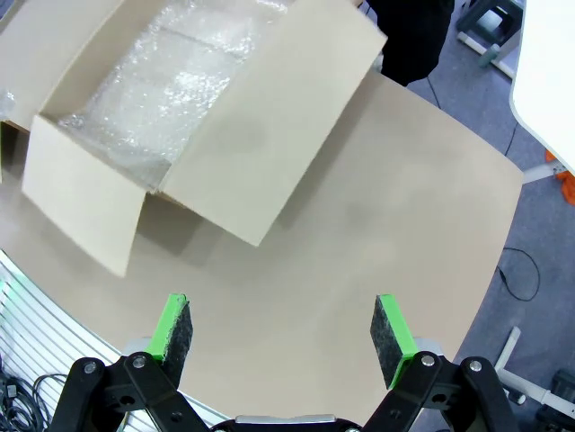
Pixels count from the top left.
Measured point to point, the surface at (305,387) and the surface at (476,328) are 128.9 centimetres apart.
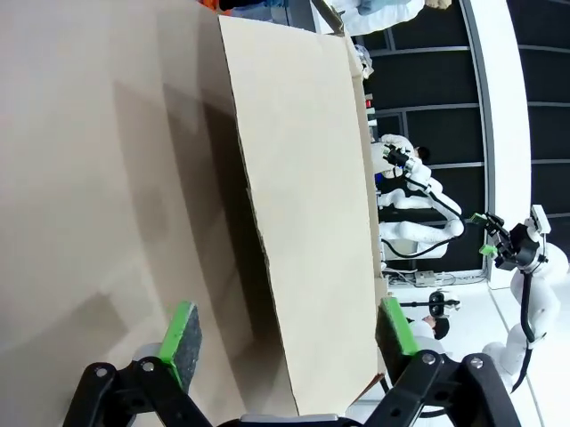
Measured point to point, the surface at (302,151) and the surface at (461,200) are 500.6 centimetres apart.
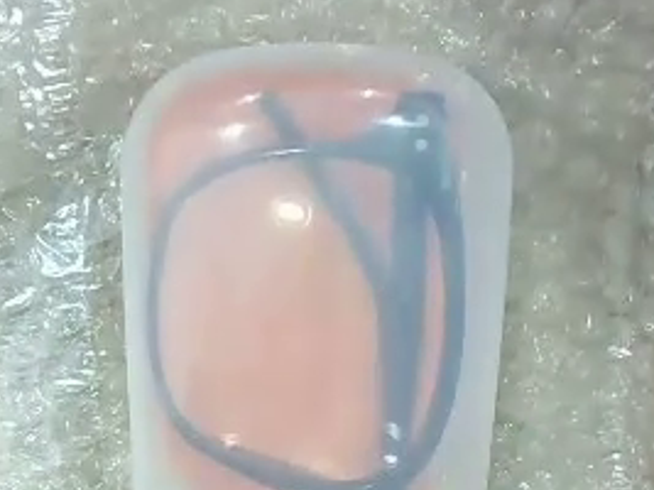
Measured point to point, the surface at (233,187) and the surface at (620,331) are 7.9 centimetres apart.
